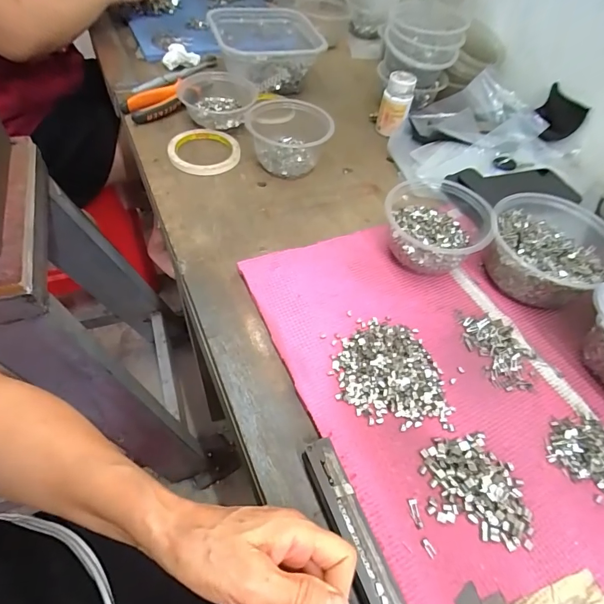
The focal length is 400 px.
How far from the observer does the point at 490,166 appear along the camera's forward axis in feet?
1.98

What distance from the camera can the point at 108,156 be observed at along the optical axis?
0.82 meters

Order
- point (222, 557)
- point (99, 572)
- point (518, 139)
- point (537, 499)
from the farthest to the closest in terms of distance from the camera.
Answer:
1. point (518, 139)
2. point (99, 572)
3. point (537, 499)
4. point (222, 557)

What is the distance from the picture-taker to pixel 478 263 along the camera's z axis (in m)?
0.47

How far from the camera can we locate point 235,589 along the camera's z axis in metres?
0.22

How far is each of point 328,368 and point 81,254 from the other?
2.049ft

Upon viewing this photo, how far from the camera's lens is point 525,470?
1.090 ft

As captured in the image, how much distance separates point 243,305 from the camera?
0.41 m

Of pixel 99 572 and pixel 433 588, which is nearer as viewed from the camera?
pixel 433 588

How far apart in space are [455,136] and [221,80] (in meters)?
0.37

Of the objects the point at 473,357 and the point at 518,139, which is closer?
the point at 473,357

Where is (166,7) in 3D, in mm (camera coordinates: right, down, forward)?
(-271, -591, 802)

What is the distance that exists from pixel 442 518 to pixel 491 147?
53.7 cm

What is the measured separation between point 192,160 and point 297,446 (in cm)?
39.9

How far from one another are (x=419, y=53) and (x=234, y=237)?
1.442ft

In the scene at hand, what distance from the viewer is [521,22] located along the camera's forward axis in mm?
641

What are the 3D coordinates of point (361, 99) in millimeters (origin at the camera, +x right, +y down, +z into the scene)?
(103, -353, 696)

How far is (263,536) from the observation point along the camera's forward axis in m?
0.24

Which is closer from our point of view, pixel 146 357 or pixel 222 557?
pixel 222 557

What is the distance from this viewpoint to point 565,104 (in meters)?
0.63

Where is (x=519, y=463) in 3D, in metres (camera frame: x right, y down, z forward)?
(0.182, 0.135, 0.334)

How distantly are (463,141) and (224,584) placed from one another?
629mm

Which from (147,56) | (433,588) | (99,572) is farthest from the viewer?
(147,56)
